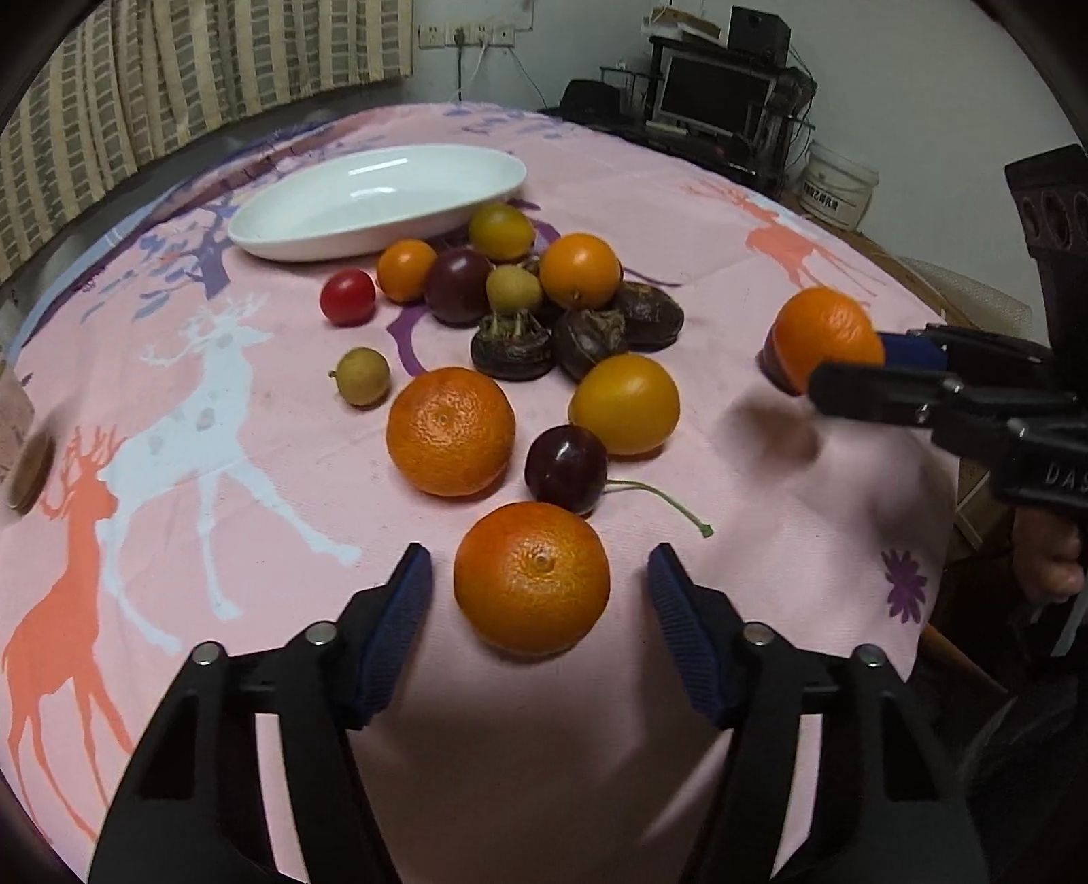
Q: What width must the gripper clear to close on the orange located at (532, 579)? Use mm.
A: 40
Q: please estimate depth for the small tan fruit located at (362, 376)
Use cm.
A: 15.5
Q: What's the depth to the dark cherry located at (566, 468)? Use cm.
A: 12.8
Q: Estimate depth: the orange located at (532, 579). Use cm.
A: 9.7
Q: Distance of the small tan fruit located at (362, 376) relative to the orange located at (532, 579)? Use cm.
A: 10.8
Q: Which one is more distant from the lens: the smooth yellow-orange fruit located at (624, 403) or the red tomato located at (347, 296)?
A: red tomato
